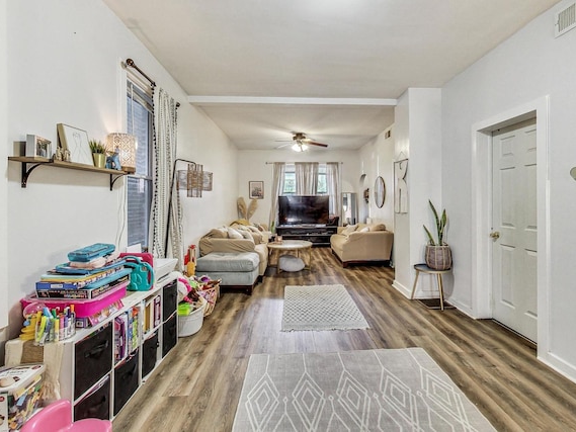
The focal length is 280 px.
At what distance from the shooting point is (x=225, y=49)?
2.73 meters

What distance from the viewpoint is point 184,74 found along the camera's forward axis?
3314 millimetres

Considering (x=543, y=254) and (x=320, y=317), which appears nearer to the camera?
(x=543, y=254)

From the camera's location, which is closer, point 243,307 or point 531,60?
point 531,60

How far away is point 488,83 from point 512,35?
0.41 meters

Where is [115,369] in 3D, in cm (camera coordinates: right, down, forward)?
(-99, 89, 169)

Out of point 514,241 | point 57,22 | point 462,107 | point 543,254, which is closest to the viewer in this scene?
point 57,22

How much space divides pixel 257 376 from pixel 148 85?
280cm

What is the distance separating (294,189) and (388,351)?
6009 mm

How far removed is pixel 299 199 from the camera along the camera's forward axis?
776 centimetres

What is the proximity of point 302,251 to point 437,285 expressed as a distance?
3102 mm

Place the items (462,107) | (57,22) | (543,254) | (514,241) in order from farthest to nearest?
(462,107) > (514,241) > (543,254) > (57,22)

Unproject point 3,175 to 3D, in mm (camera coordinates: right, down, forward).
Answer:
(-1292, -184, 1365)

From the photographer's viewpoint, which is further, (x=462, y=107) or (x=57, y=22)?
(x=462, y=107)

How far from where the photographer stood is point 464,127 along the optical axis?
3.07 metres

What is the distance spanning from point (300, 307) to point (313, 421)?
5.81ft

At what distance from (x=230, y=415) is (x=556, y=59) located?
10.9 feet

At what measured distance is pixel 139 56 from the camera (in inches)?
105

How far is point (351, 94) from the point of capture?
3.82 m

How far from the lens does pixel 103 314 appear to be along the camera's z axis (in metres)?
1.58

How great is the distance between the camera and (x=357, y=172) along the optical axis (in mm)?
7934

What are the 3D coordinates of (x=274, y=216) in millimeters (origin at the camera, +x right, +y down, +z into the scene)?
(-340, 2, 7862)

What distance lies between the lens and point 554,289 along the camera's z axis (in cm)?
203
